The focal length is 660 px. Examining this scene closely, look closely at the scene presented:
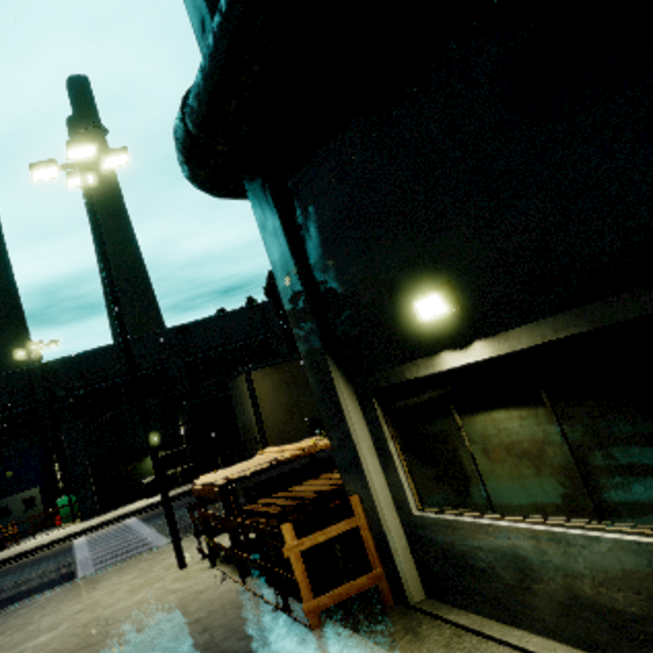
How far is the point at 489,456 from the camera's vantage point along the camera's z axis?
7019 millimetres

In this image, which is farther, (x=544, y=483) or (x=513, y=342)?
(x=544, y=483)

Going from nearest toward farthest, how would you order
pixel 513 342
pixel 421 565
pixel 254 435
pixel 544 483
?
pixel 513 342 → pixel 544 483 → pixel 421 565 → pixel 254 435

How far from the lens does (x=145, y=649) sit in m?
10.4

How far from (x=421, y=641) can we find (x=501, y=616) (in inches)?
38.2

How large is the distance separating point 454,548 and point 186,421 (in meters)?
26.5

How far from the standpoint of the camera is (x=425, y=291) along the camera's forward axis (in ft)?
21.9

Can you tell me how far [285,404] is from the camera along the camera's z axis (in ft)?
71.8

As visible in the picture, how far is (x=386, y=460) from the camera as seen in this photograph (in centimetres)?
888

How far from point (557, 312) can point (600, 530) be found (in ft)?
5.89

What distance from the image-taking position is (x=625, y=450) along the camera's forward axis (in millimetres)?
5381

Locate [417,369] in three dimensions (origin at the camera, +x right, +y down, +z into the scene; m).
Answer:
(0.96, 0.39, 7.51)

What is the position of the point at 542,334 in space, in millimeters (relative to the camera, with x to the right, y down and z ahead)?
(1712, 7, 5555)

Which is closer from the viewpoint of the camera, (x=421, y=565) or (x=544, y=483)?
(x=544, y=483)

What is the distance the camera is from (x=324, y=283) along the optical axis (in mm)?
9023

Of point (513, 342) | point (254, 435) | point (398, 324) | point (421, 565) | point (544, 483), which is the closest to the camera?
point (513, 342)

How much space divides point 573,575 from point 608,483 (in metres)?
1.03

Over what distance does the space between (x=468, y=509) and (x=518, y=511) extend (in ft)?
2.84

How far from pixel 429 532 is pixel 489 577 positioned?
3.37 feet

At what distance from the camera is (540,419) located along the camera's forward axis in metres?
6.13

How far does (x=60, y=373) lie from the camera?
4520cm

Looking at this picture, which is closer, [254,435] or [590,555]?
[590,555]

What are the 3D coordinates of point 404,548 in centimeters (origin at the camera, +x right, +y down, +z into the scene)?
(92, 263, 899)
